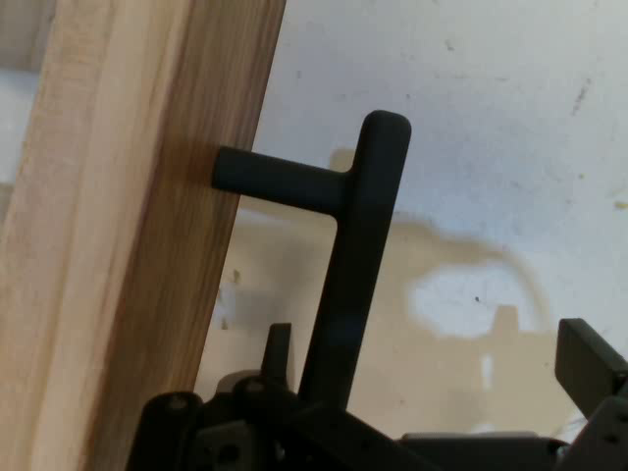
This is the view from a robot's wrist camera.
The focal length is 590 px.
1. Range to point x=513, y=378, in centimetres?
about 23.9 cm
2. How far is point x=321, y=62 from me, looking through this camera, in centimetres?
about 25.0 cm
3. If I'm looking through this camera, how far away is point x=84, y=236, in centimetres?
about 11.7 cm
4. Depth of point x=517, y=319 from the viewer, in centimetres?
about 24.0 cm
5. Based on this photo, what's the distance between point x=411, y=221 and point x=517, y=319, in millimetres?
about 58 mm
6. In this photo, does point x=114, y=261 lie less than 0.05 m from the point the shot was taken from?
no
